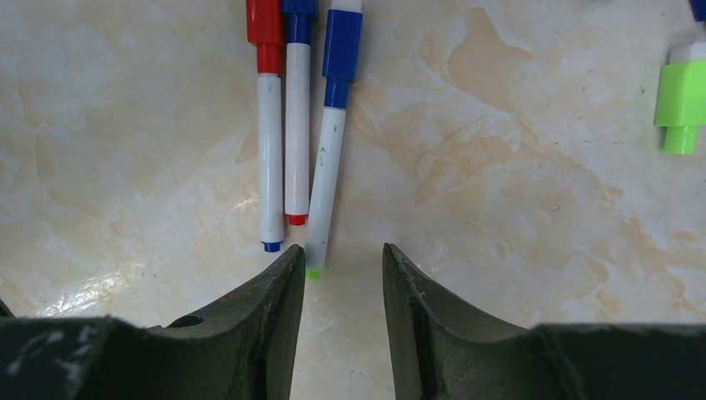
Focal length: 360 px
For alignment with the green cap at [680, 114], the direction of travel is right.
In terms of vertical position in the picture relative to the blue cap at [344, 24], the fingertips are further down.
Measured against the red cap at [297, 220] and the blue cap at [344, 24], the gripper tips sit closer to the red cap.
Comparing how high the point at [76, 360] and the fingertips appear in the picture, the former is lower.
